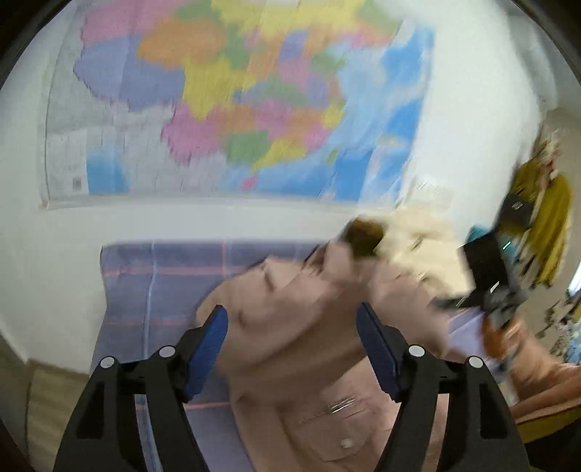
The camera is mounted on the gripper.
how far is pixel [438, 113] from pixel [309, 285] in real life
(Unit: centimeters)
62.8 centimeters.

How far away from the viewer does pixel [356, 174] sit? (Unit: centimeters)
50.1 centimeters.

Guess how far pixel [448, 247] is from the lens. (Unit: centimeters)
53.0 centimeters.

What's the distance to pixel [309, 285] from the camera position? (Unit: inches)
15.9 inches.

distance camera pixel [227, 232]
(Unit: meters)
0.475 meters.

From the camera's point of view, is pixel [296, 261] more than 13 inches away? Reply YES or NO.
YES.

